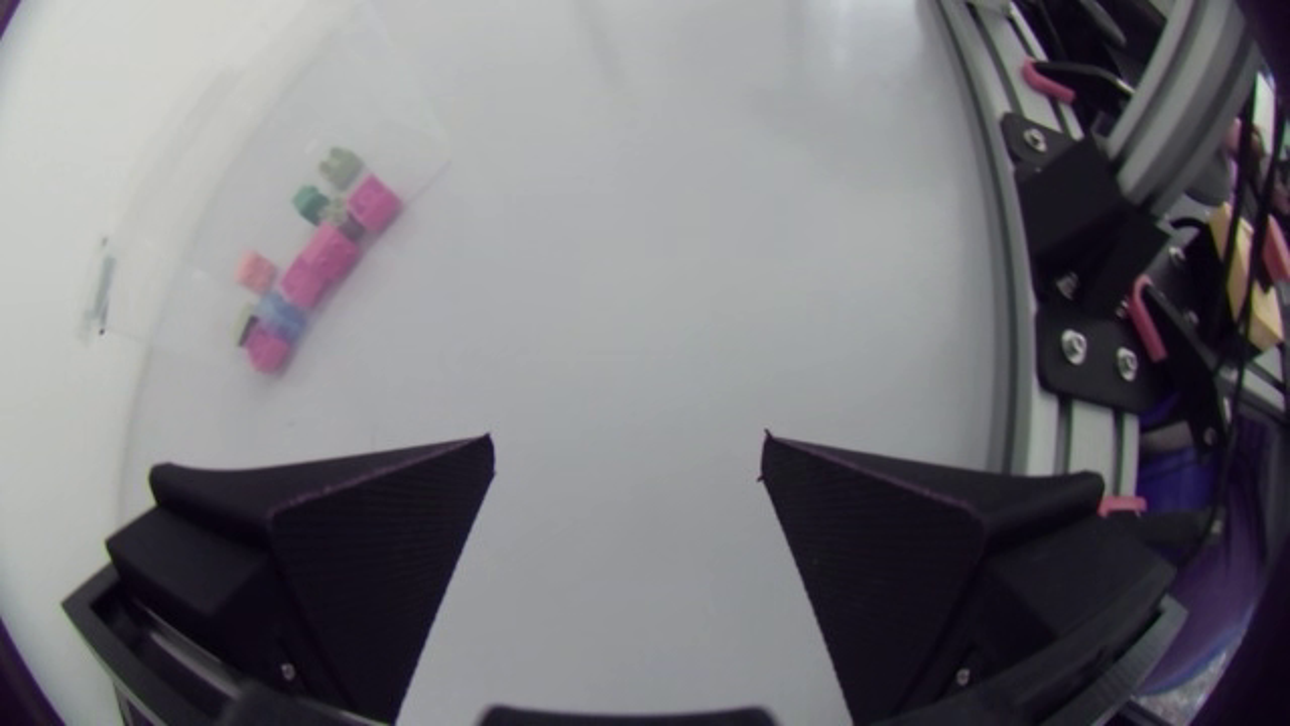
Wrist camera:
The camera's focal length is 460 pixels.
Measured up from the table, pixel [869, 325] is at 0.00 meters.
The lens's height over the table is 0.20 meters.
